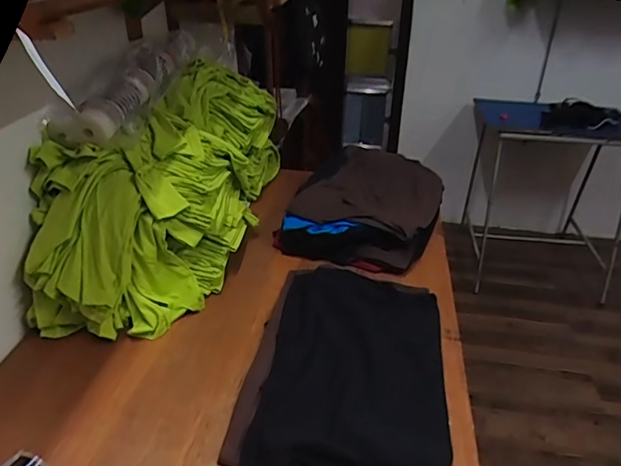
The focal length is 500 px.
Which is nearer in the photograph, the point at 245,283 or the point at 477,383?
the point at 245,283

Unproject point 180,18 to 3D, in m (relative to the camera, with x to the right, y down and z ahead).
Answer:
(-0.381, -0.630, 1.479)

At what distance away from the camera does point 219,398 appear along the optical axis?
924mm

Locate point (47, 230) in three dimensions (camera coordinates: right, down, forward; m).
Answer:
(-0.523, -0.005, 1.001)

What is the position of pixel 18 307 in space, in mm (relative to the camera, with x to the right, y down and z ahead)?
(-590, 150, 1017)

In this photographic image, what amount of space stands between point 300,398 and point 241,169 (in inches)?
24.14

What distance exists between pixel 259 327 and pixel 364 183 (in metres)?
0.66

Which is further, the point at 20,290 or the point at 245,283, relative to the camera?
the point at 245,283

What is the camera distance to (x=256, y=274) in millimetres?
1231

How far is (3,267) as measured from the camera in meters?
0.98

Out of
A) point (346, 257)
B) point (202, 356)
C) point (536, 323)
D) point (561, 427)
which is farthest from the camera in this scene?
point (536, 323)

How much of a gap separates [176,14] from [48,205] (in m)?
0.75

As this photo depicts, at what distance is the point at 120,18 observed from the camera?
1258 millimetres

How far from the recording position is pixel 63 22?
2.019 ft

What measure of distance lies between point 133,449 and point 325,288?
52.3cm

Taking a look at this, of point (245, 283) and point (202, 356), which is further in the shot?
point (245, 283)

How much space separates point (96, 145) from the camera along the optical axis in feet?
3.40

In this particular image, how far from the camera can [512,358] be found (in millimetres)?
2176

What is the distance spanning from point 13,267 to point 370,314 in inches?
29.08

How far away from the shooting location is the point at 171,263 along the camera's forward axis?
1.10m

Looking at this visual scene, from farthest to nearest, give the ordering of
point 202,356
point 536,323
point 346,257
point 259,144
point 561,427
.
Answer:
point 536,323 > point 561,427 > point 259,144 > point 346,257 > point 202,356

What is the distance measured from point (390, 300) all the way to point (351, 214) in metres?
0.26

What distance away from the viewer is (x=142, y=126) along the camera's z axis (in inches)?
43.34
